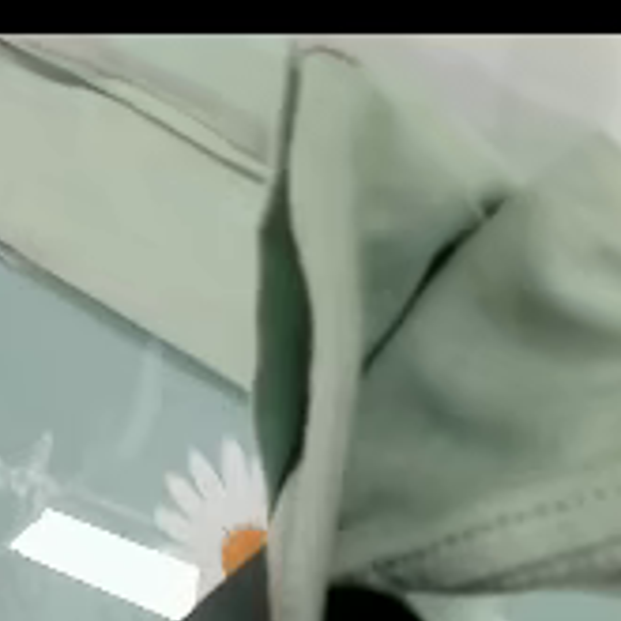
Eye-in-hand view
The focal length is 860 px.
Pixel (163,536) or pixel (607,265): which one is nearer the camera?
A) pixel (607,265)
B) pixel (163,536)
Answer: A
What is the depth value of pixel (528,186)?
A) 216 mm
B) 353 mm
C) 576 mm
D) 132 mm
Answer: B
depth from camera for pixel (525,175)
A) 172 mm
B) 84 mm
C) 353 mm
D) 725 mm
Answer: C
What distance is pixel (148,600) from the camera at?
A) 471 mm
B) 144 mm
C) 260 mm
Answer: A
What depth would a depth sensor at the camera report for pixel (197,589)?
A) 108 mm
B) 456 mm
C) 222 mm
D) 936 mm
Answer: B
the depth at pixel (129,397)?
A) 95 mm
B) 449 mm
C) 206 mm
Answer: B
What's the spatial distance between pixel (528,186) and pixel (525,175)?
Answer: 5 mm
